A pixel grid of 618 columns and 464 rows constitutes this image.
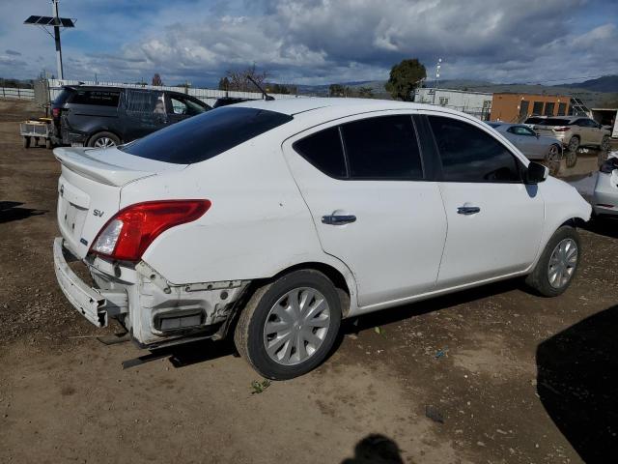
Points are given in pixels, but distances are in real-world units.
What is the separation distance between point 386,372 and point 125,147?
8.24 ft

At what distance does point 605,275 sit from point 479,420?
3621mm

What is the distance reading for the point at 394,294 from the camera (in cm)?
360

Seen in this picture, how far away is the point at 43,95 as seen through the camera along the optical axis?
1175 inches

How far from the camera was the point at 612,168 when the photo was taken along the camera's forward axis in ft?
23.2

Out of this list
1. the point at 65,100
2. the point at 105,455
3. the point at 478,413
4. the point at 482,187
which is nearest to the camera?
the point at 105,455

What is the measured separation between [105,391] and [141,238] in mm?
1115

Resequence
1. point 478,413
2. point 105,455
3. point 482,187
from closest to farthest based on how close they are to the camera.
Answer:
point 105,455 < point 478,413 < point 482,187

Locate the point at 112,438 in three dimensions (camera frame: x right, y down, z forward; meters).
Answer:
(-1.04, 1.09, 2.66)

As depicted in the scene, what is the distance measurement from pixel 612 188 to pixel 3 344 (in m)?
7.33

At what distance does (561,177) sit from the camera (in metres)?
14.8

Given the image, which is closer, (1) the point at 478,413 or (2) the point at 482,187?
(1) the point at 478,413

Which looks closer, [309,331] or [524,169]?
[309,331]

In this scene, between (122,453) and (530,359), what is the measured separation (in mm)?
2893

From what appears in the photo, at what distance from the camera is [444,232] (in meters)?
3.65

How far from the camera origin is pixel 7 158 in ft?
42.0

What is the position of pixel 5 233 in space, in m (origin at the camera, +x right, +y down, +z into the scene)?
(-3.61, 0.02, 5.96)

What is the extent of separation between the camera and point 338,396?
10.3 ft

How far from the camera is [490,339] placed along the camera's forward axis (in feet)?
13.3

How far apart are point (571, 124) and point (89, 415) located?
837 inches

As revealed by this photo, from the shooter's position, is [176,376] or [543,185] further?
[543,185]

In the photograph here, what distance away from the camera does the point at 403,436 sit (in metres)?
2.82

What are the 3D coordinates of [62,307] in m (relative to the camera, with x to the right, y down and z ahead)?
(-2.00, 0.61, 4.06)
